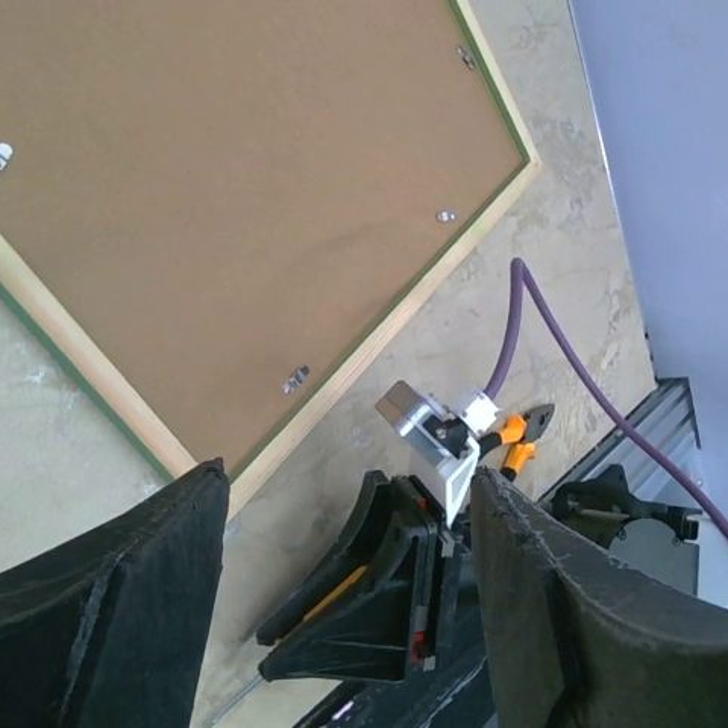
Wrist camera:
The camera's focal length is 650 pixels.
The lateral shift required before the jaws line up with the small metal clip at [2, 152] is 0.181 m to the left.
